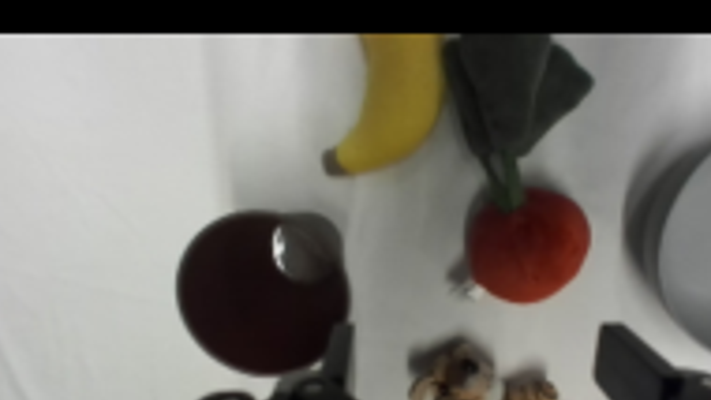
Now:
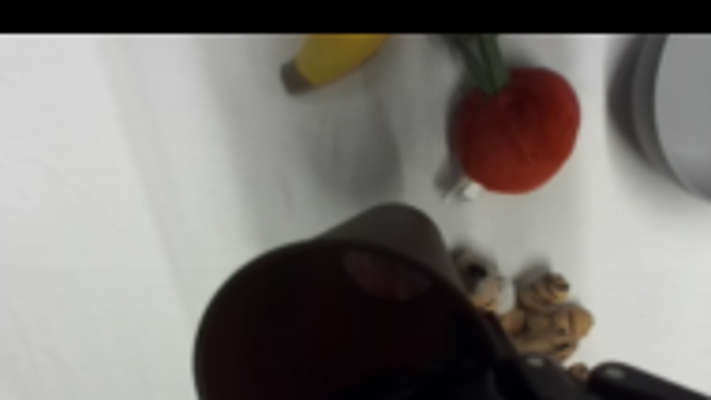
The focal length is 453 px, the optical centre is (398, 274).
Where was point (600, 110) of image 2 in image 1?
[617, 234]
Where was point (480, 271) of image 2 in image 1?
[473, 366]
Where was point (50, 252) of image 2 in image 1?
[96, 273]
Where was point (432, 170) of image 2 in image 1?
[446, 262]
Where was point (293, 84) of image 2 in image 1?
[332, 168]
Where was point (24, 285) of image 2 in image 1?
[68, 298]
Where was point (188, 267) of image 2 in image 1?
hidden
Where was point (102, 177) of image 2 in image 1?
[154, 219]
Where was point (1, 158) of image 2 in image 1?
[76, 189]
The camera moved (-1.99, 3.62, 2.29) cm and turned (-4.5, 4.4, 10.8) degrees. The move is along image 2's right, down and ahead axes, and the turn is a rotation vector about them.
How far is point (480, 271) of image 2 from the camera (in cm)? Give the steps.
In image 1: (473, 366)
Lens distortion: small
Corrected for the turn = (473, 366) rotated by (4.5, -4.4, -10.8) degrees = (449, 317)
Disparity in y = 317 − 271 = 46 px
Pixels from centre = 317 − 274 = 43 px
Depth = (focal length × move down − pixels from centre × move ahead) ÷ disparity = (453 × 3.62 − 43 × 2.29) ÷ 46 = (1639.86 − 98.47) ÷ 46 = 1541.39 ÷ 46 = 33.5 cm
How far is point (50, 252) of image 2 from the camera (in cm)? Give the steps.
In image 1: (96, 273)
Lens distortion: small
Corrected for the turn = (96, 273) rotated by (4.5, -4.4, -10.8) degrees = (46, 300)
Disparity in y = 300 − 252 = 48 px
Pixels from centre = 300 − 274 = 26 px
Depth = (focal length × move down − pixels from centre × move ahead) ÷ disparity = (453 × 3.62 − 26 × 2.29) ÷ 48 = (1639.86 − 59.54) ÷ 48 = 1580.32 ÷ 48 = 32.9 cm
